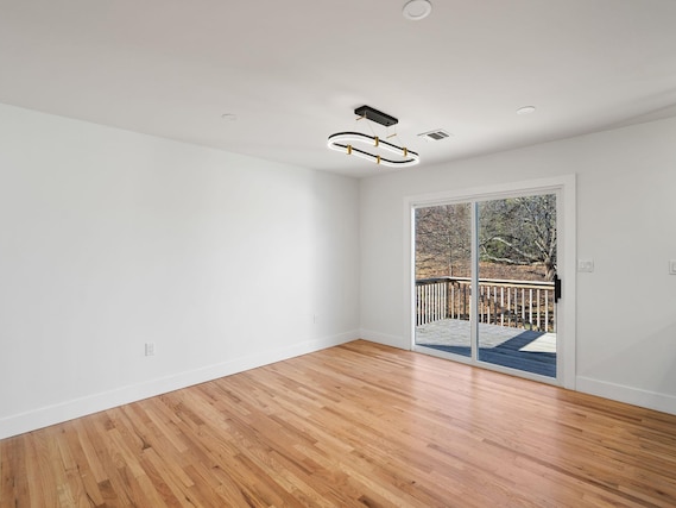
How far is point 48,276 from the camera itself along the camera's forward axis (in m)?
2.81

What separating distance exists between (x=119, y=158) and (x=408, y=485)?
3445 millimetres

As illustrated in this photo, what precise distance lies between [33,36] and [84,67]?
12.0 inches

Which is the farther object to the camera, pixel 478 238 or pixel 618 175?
pixel 478 238

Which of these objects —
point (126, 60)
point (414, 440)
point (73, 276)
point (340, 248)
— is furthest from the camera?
point (340, 248)

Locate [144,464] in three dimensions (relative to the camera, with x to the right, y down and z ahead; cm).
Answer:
(-124, 135, 224)

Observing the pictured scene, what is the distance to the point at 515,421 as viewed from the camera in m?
2.71

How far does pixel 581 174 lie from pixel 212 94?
3.37m

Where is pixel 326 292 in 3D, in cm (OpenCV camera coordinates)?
(-17, 54, 495)

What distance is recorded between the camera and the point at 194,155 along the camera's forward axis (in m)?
3.62

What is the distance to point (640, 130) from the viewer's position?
296 cm

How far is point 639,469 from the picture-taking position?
2102mm

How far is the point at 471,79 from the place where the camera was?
87.9 inches

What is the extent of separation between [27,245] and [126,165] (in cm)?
100

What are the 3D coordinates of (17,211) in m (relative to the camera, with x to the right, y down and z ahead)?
(-2.45, -0.33, 2.70)

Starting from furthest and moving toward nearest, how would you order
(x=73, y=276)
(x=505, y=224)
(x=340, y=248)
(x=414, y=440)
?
(x=340, y=248), (x=505, y=224), (x=73, y=276), (x=414, y=440)

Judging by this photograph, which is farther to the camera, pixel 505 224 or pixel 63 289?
pixel 505 224

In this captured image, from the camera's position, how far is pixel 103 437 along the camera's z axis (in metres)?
2.59

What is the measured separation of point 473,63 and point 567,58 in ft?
1.72

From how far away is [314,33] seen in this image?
1.78 m

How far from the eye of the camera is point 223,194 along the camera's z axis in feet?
12.6

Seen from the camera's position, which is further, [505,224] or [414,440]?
[505,224]

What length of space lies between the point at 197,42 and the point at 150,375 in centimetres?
291
